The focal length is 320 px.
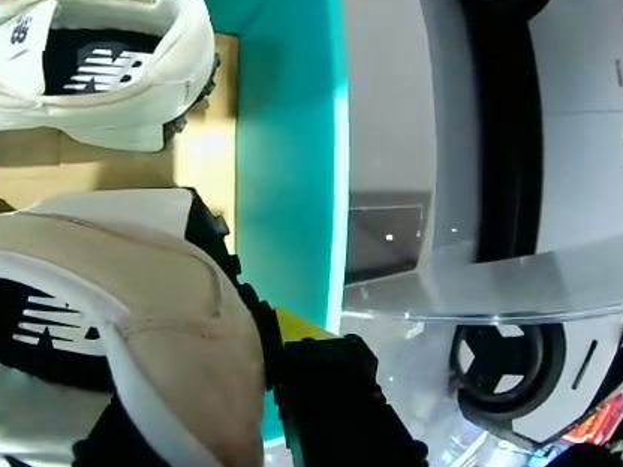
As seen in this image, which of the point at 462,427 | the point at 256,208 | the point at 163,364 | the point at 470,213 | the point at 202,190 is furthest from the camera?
the point at 462,427

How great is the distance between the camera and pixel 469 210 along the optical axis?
188.0cm

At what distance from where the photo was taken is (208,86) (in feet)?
0.537

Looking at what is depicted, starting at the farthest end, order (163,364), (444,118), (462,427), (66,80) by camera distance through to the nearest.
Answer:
(462,427) → (444,118) → (66,80) → (163,364)

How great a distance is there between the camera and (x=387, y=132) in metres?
0.349

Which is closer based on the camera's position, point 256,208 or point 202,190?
point 256,208

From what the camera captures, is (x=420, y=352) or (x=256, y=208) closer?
(x=256, y=208)

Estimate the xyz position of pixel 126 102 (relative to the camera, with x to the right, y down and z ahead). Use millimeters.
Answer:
(-87, -61, 122)

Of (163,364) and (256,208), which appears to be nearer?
(163,364)

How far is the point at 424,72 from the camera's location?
379mm

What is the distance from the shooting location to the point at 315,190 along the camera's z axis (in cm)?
15.9

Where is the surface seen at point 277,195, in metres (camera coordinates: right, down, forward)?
(-0.021, -0.023, 0.194)

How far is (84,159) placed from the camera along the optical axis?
0.611ft

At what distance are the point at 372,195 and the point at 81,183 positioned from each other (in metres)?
0.288

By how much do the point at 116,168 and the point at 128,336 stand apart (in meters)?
0.190

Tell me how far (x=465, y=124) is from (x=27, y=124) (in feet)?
6.843

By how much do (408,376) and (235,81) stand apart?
2.091m

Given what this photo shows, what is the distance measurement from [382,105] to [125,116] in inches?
11.21

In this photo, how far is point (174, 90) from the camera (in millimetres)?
134

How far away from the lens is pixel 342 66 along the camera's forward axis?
0.138 meters

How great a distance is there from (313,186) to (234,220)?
121 mm

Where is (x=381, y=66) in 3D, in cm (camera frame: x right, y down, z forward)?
(8.9, -19.2, 33.2)

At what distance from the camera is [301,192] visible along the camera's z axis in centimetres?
17.0
